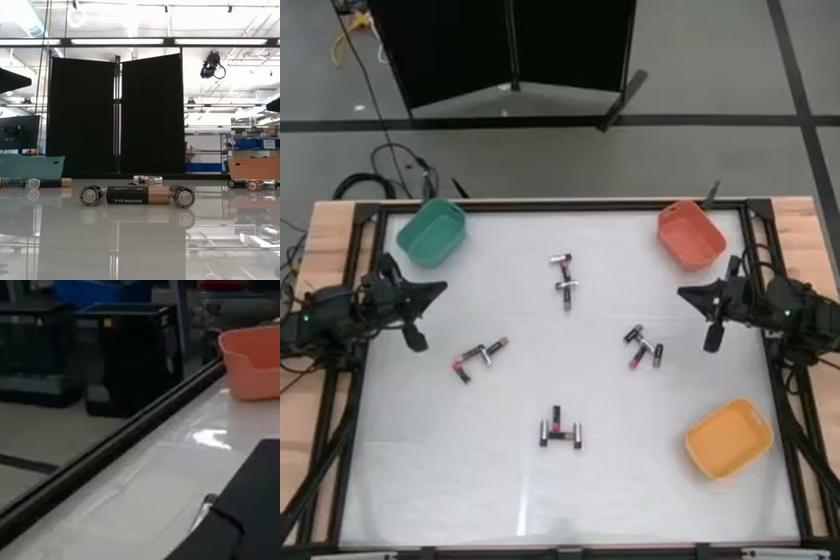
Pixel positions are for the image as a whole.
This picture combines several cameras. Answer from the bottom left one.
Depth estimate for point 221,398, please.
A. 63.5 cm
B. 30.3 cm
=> A
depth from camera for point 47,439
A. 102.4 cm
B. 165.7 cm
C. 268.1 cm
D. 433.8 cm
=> C
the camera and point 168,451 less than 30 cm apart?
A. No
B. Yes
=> A
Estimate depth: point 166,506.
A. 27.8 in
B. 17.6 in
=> B
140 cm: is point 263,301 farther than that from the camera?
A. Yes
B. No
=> A
